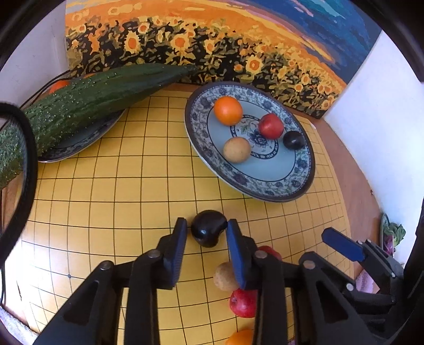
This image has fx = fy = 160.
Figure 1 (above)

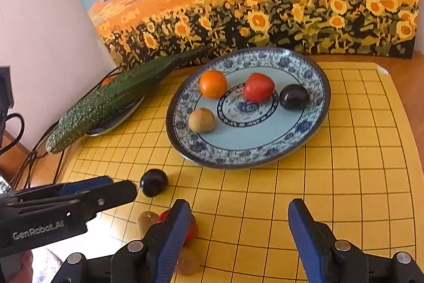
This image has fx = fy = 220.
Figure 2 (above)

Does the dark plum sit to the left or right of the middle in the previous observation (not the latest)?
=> right
